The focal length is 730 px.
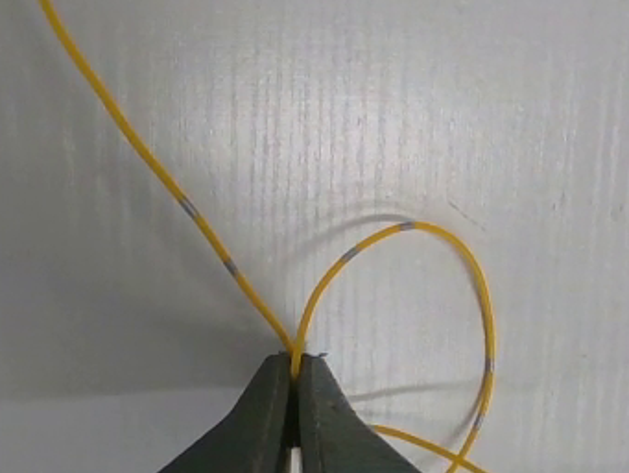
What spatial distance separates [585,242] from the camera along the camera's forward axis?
161 mm

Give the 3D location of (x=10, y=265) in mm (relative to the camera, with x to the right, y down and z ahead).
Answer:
(-56, 5, 131)

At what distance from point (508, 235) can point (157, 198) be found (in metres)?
0.07

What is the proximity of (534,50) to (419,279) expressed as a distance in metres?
0.05

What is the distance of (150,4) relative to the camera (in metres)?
0.13

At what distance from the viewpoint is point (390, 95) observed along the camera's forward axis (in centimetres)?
14.3

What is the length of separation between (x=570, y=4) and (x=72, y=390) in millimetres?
125

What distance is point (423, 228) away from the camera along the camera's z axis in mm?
150

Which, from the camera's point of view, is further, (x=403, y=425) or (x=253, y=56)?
(x=403, y=425)

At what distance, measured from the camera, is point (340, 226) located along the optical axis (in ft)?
0.48

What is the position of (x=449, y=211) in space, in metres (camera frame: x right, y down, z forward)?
(0.028, -0.005, 0.151)

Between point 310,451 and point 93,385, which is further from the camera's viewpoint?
point 93,385

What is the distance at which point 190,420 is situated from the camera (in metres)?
0.14

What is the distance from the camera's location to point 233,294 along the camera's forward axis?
0.467ft

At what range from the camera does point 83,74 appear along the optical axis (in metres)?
0.13

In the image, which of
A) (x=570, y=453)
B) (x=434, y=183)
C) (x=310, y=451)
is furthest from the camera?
(x=570, y=453)

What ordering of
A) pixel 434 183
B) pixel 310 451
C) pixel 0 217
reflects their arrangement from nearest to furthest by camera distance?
pixel 310 451, pixel 0 217, pixel 434 183

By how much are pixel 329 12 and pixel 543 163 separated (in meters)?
0.06

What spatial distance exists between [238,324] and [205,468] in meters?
0.06

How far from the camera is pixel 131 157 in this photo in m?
0.13

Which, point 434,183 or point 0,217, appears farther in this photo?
point 434,183

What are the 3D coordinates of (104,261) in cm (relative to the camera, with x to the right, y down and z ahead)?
(-3.9, 0.5, 13.5)
